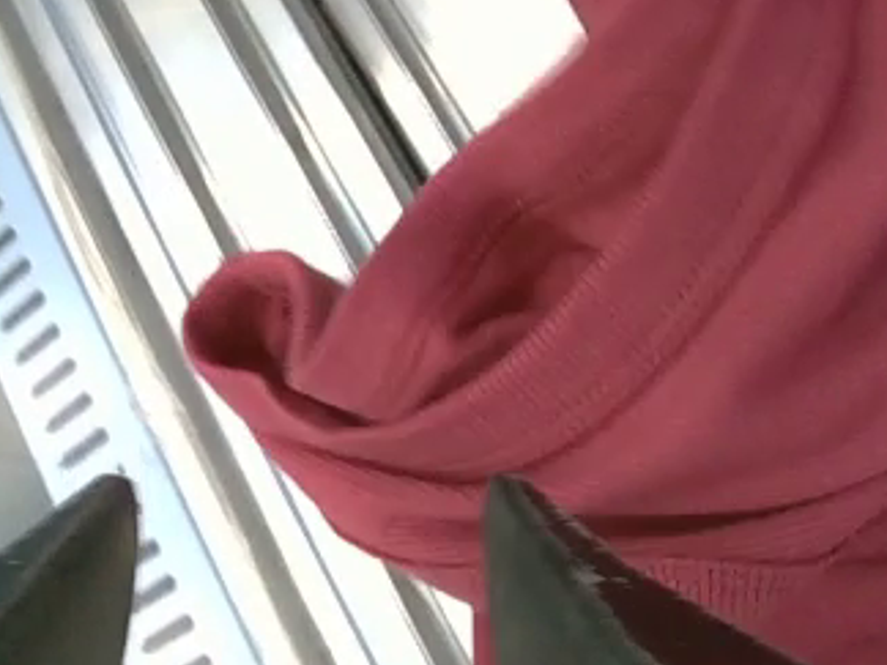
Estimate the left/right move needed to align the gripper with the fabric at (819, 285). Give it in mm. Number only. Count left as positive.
-79
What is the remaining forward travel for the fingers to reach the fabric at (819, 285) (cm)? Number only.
3
